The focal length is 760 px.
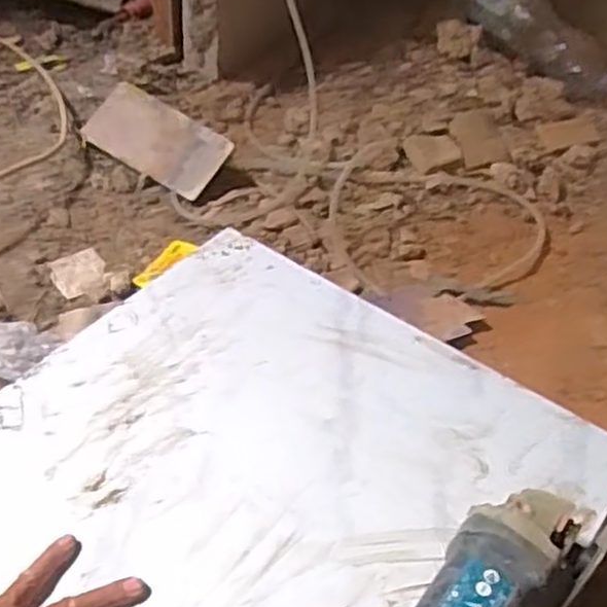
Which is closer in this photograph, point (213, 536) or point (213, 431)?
point (213, 536)

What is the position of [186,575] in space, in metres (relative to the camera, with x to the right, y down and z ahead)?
(-0.090, 0.210, 0.564)

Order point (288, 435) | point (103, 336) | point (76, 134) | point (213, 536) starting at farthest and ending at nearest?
1. point (76, 134)
2. point (103, 336)
3. point (288, 435)
4. point (213, 536)

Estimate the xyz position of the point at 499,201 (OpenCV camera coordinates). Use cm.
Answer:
(29.1, -14.9, 116.3)

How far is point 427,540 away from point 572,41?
1100 millimetres

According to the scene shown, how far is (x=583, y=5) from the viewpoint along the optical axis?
4.937 ft

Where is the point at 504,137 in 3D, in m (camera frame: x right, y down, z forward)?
(0.324, -0.264, 1.275)

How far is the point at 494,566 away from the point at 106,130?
3.040ft

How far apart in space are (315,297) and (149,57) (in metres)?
0.807

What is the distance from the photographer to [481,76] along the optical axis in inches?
54.12

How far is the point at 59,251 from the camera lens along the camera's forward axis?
1018 millimetres

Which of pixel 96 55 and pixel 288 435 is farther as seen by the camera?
pixel 96 55

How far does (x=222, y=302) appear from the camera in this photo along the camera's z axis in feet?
2.587

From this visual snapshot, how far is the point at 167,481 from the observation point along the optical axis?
0.624m

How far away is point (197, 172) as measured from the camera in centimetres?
114.0

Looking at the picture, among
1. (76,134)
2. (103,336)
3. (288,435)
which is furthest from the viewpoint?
(76,134)

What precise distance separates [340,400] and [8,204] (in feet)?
2.079

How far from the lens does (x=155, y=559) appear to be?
57.3 cm

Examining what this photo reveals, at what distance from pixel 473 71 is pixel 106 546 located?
109.6 cm

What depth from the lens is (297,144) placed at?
1.292m

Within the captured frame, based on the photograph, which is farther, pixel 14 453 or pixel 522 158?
pixel 522 158

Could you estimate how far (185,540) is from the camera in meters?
0.587

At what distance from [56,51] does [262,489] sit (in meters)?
1.081
